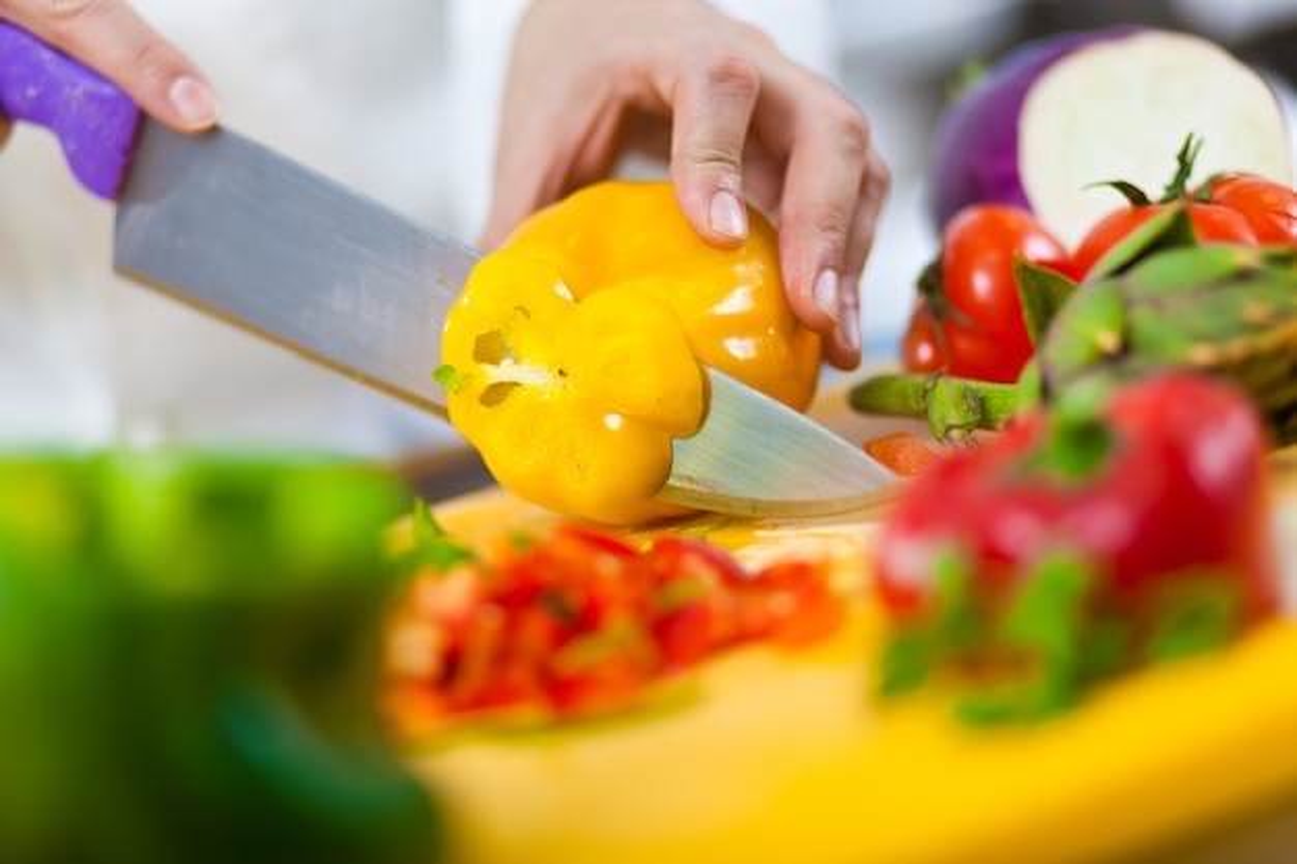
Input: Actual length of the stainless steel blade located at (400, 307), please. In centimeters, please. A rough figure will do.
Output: 22
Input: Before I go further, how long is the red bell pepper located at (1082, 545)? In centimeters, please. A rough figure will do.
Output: 7
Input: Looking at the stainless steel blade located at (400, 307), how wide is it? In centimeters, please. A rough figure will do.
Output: 4
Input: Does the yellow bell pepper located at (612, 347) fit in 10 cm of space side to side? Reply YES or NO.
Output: YES
